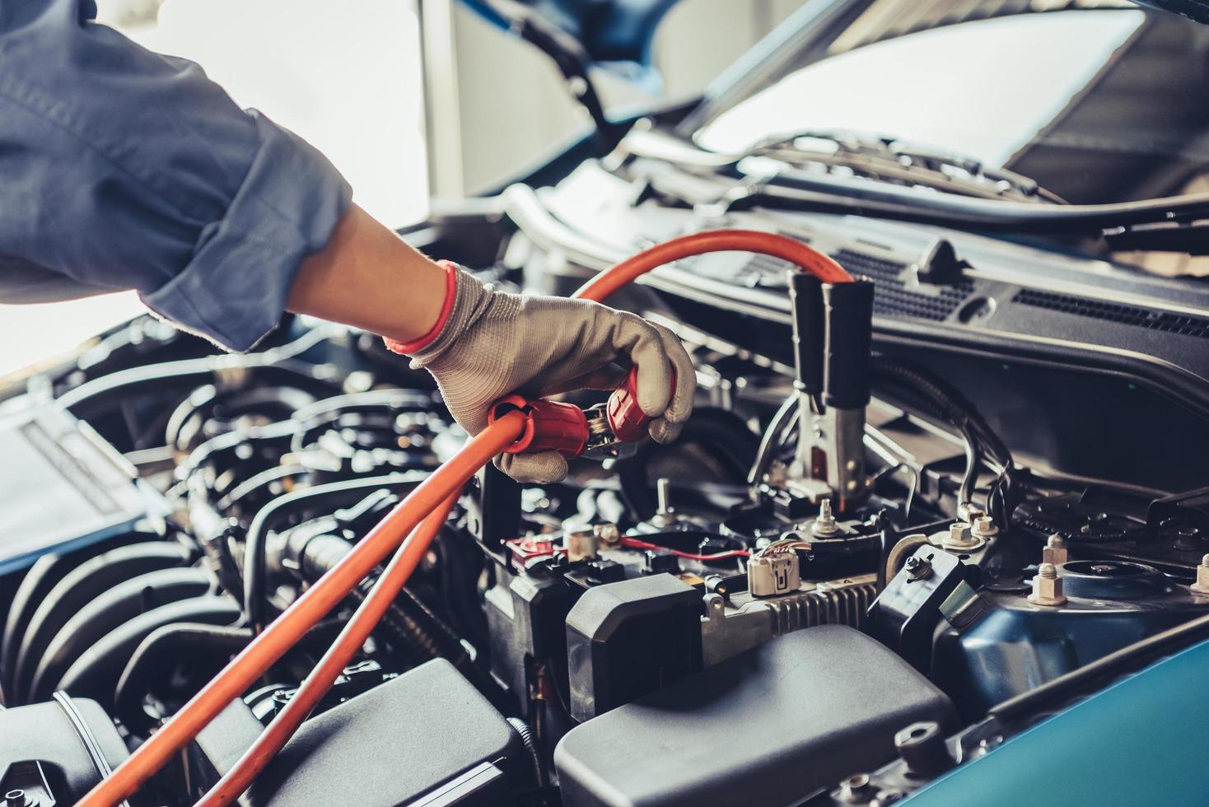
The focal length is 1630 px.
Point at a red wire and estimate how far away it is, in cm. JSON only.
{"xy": [686, 555], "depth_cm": 102.5}
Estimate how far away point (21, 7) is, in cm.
83.1
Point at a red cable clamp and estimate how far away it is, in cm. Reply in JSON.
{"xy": [579, 423], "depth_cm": 94.8}
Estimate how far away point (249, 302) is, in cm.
85.5
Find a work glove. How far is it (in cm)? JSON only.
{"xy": [547, 361], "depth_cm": 95.1}
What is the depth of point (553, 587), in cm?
96.1
